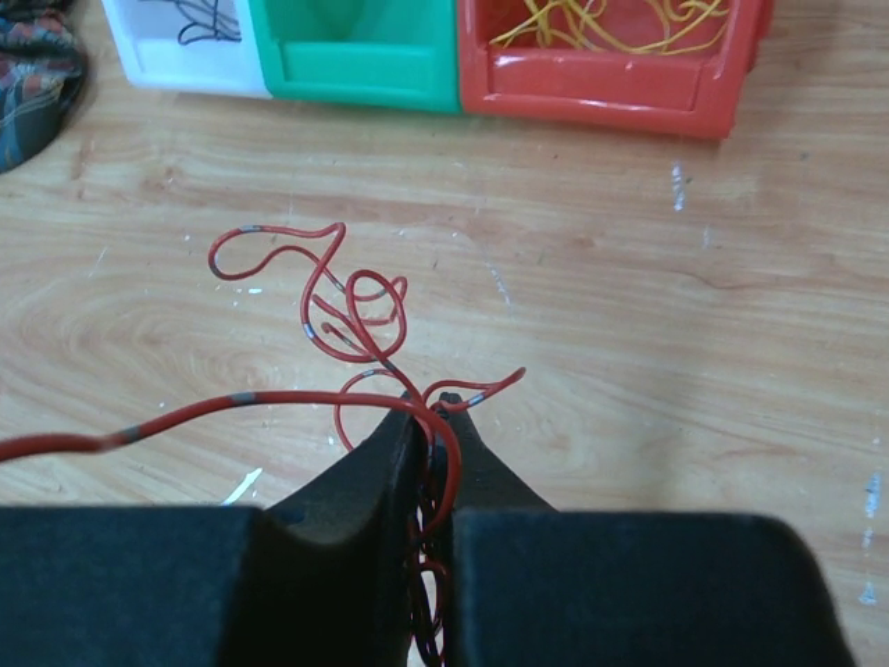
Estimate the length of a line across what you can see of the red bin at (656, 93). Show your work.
Actual size ≈ 11.9 cm
Edge pixels: (460, 69), (749, 69)
Apparent size = 749 - 460 = 289 px
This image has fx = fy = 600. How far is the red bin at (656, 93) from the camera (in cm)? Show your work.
Distance = focal length · actual size / apparent size = 600 · 11.9 / 289 = 24.7 cm
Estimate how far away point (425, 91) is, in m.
0.284
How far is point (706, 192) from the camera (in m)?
0.258
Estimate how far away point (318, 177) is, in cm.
33.8
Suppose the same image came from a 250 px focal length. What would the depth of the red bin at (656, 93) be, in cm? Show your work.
Distance = focal length · actual size / apparent size = 250 · 11.9 / 289 = 10.3 cm
